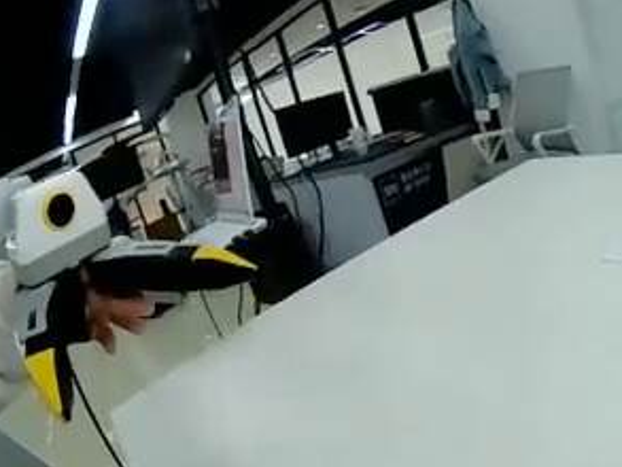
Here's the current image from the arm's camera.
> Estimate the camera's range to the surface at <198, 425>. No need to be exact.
approx. 471 mm
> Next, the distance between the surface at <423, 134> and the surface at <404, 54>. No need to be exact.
approx. 1740 mm
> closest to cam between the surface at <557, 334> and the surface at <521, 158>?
the surface at <557, 334>
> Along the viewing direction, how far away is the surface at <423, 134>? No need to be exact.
approx. 2444 mm
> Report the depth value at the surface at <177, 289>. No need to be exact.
approx. 301 mm
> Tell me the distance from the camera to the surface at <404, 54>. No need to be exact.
approx. 3799 mm
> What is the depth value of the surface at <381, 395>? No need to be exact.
approx. 402 mm
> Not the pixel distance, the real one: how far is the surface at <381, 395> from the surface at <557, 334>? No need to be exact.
approx. 184 mm
